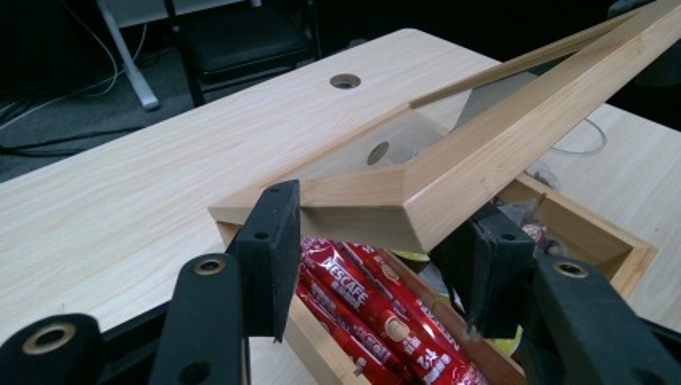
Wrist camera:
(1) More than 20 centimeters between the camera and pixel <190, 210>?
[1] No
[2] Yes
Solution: 2
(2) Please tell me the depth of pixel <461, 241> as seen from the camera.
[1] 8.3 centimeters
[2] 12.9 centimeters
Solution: 1
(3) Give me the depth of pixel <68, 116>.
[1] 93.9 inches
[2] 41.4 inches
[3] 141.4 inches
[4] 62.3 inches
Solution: 4
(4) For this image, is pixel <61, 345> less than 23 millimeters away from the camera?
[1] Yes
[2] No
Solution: 2
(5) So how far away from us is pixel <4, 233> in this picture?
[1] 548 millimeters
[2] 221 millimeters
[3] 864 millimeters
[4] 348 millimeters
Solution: 4
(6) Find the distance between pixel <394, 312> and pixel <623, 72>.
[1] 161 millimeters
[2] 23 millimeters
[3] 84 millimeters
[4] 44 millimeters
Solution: 1
